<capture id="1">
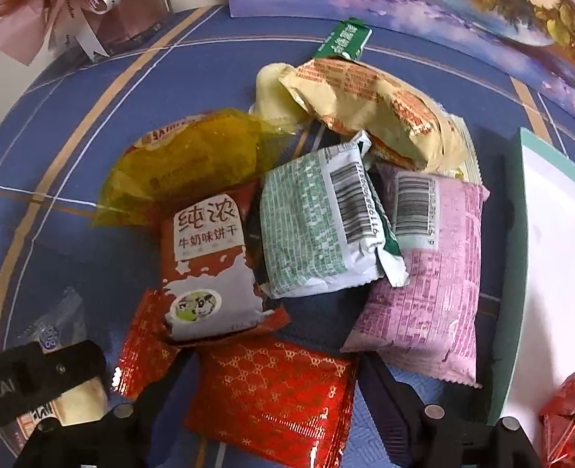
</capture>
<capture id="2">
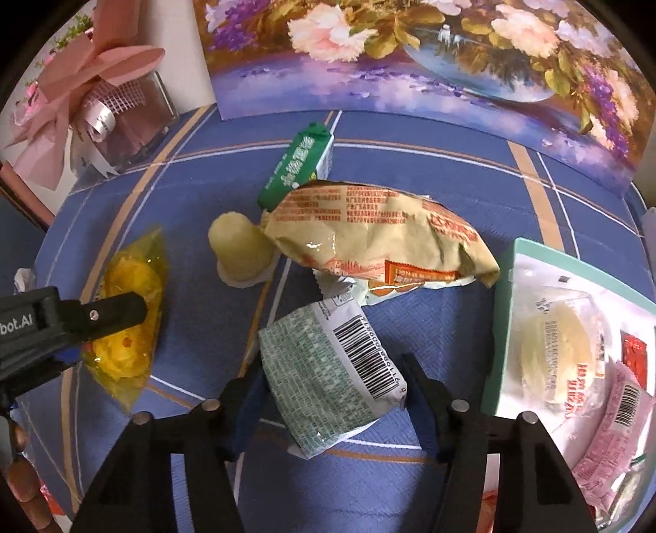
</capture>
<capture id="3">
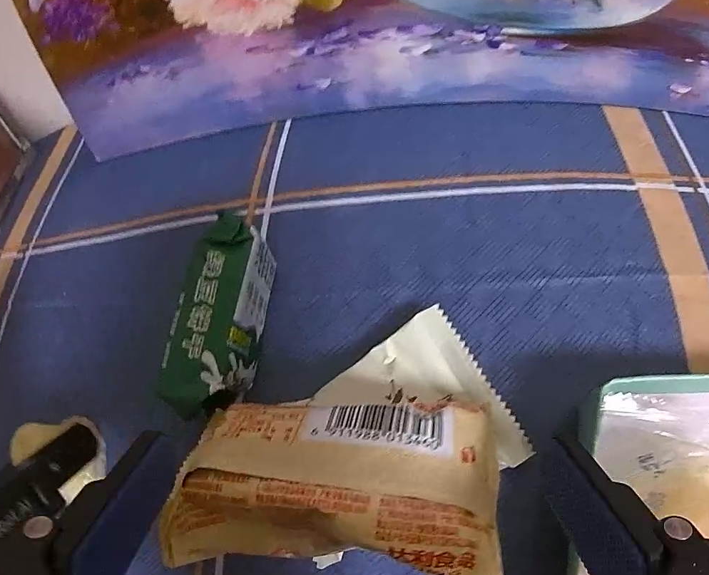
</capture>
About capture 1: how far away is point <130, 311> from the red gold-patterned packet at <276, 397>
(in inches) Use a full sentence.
Going straight from the red gold-patterned packet at <276, 397> to point <130, 311> covers 3.9 in.

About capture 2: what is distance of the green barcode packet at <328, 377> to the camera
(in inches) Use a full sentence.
Looking through the camera, the green barcode packet at <328, 377> is about 3.8 in away.

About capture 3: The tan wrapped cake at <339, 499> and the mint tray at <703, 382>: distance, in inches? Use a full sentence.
The estimated distance from the mint tray at <703, 382> to the tan wrapped cake at <339, 499> is 4.8 in.

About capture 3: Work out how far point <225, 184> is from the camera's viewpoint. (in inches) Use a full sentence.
The camera is separated from point <225, 184> by 9.3 in.

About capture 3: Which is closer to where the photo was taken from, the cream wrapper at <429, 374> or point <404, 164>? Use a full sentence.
In the comparison between the cream wrapper at <429, 374> and point <404, 164>, the closer to the camera is the cream wrapper at <429, 374>.

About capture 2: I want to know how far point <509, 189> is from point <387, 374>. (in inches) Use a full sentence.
A straight line from point <509, 189> to point <387, 374> would be 7.6 in long.

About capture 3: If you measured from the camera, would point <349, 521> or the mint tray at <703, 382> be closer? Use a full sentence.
Comparing point <349, 521> and the mint tray at <703, 382>, the smaller distance from the camera belongs to point <349, 521>.

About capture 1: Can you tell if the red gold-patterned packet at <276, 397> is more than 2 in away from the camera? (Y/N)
Y

